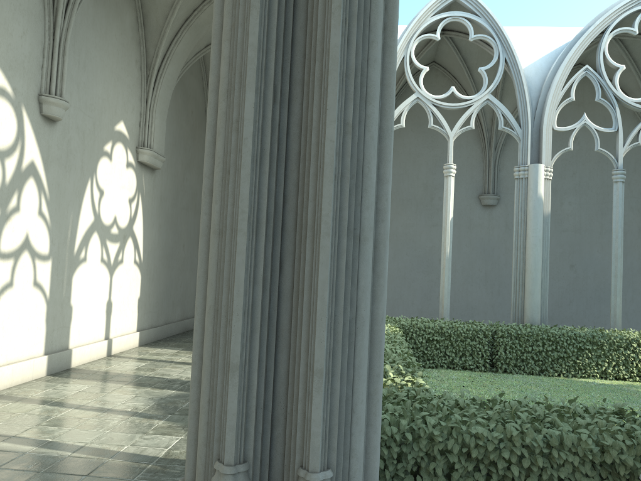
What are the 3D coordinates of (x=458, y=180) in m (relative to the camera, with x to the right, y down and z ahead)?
(3.85, -1.67, 15.50)

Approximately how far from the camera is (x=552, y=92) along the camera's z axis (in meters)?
11.2

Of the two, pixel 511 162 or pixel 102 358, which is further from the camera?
pixel 511 162

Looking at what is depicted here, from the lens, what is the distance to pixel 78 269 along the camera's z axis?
30.2 feet

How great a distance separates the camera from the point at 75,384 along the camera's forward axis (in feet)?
25.6

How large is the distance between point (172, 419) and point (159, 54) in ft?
25.5

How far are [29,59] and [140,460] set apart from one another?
573cm

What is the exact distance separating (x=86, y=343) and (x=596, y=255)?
12792 millimetres

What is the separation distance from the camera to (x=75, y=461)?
4844 mm

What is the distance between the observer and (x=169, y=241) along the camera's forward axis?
13.3 m

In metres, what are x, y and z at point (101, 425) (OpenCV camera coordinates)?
(-2.33, 1.97, 5.93)

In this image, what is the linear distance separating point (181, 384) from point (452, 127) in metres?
10.8

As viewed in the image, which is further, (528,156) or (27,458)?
(528,156)

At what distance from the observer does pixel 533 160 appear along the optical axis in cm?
1138

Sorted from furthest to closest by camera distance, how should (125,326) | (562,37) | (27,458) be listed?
1. (562,37)
2. (125,326)
3. (27,458)

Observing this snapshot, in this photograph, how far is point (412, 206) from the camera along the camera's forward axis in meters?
15.6

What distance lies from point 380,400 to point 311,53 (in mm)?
1848

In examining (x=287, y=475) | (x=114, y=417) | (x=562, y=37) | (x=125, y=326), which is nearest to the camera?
(x=287, y=475)

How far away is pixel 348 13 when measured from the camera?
2836mm

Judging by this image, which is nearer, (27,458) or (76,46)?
(27,458)

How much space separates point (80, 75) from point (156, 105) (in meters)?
2.57

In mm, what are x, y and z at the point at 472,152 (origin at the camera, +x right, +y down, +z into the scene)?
(4234, -2440, 15515)

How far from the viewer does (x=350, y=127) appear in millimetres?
2800
